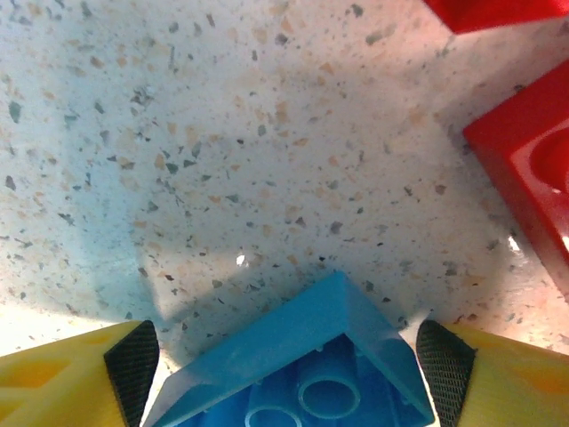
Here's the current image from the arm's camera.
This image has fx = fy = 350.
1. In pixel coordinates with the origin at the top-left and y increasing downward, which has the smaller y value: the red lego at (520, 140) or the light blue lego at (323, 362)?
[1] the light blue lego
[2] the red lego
[2] the red lego
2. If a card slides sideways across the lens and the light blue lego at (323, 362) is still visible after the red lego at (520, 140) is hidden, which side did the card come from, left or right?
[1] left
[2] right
[2] right
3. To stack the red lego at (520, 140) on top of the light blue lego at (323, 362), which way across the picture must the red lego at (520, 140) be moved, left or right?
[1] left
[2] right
[1] left
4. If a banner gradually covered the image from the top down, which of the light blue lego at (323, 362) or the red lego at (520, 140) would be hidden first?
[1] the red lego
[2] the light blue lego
[1] the red lego
